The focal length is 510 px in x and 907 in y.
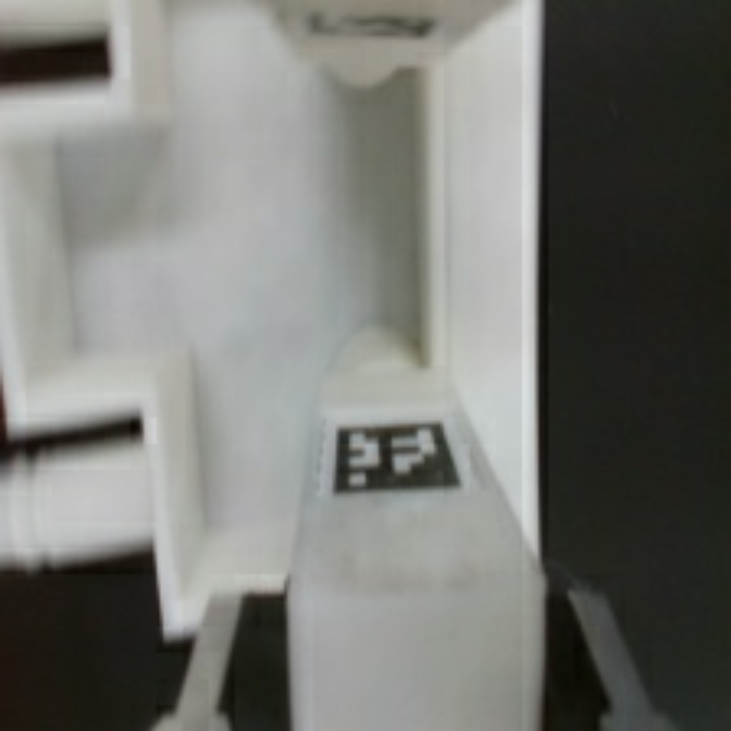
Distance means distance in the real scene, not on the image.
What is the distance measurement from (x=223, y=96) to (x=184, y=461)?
0.055 metres

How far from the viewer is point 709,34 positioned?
0.464ft

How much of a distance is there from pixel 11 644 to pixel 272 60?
123 mm

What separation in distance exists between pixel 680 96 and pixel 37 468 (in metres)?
0.180

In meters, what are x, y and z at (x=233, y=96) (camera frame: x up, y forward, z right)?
(0.039, 0.137, -0.036)

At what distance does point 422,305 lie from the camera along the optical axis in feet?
0.433

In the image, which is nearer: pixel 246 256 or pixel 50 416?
pixel 50 416

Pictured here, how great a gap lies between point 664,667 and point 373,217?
0.120 m

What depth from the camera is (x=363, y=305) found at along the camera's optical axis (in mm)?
145

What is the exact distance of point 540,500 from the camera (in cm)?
15.3

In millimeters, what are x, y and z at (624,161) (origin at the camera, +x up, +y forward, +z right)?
(31, 144, 71)

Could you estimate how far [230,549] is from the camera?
0.139 meters

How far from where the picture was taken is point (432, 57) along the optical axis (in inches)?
4.24

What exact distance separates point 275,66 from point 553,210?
79 mm

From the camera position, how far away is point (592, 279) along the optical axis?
0.483 ft

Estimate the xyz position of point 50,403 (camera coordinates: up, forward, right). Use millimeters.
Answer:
(-6, 119, -73)

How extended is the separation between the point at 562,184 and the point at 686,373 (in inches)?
1.96

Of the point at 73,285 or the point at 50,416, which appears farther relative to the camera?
the point at 73,285

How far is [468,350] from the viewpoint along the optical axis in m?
0.121

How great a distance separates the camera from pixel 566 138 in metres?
0.143
